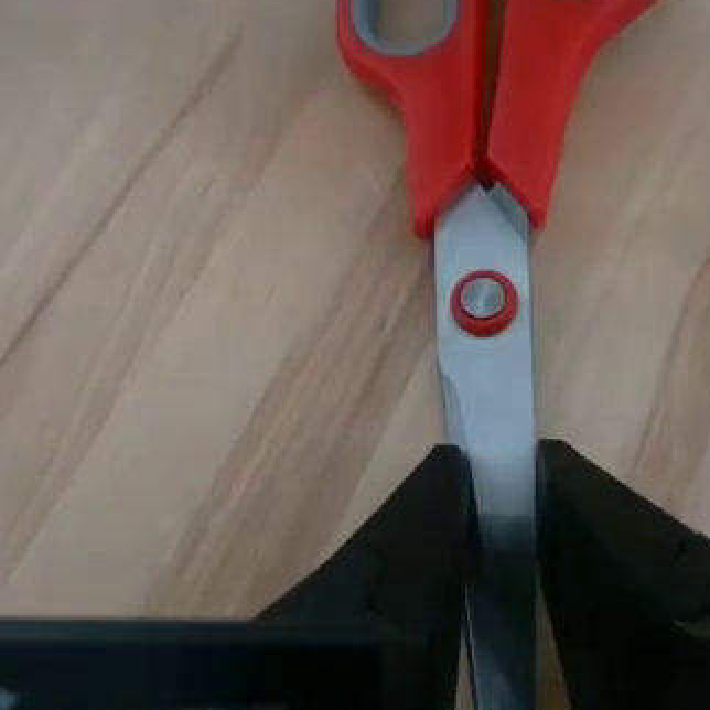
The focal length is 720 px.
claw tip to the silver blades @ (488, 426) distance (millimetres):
11
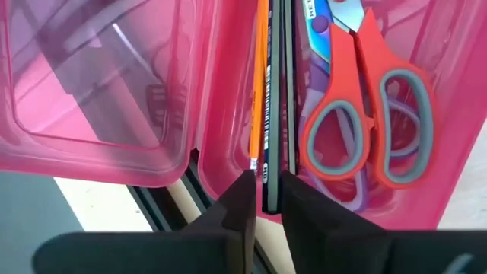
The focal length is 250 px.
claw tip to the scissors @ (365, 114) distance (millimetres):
73
